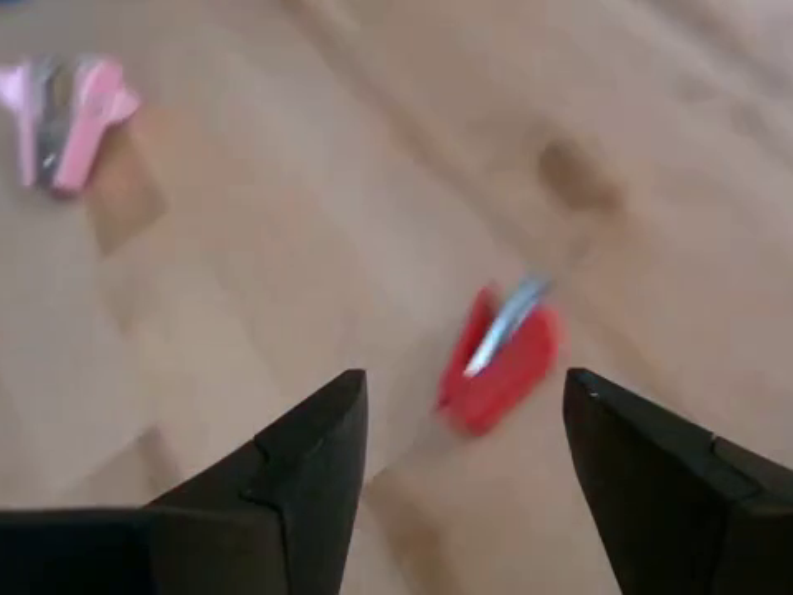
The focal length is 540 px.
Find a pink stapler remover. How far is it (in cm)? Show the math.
Pixel: (55, 95)
Endpoints: (16, 138), (134, 91)
Apparent span = √((134 − 16)² + (138 − 91)²) = 127 px
Actual span ≈ 4.9 cm
Depth = focal length × actual span ÷ apparent span = 540 × 4.9 ÷ 127 = 20.8 cm
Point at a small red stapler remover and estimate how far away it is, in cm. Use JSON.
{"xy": [499, 354], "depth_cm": 14.4}
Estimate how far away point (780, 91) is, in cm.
16.7
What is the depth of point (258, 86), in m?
0.21
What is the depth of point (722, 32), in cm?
17.8
